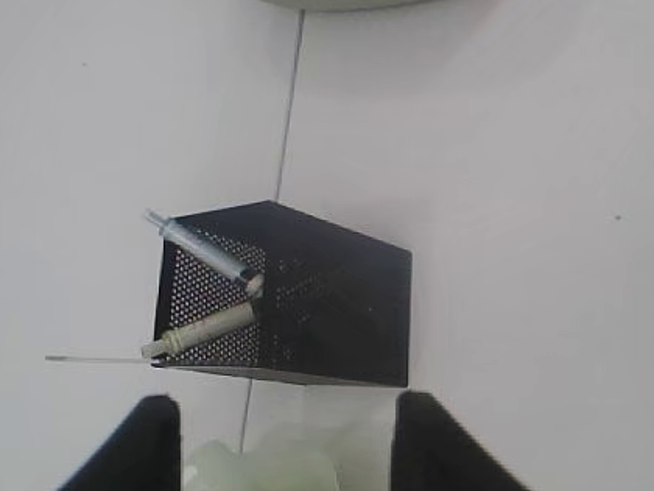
How much distance lies between point (196,331) and the holder at pixel (309,310), point to point? Answer in a sentence.
The vector from point (196,331) to the holder at pixel (309,310) has a length of 49 mm.
Assess if point (251,150) is at a larger distance from the camera than the holder at pixel (309,310).
Yes
depth of point (309,323)
Answer in a sentence.
In this image, the depth of point (309,323) is roughly 331 mm.
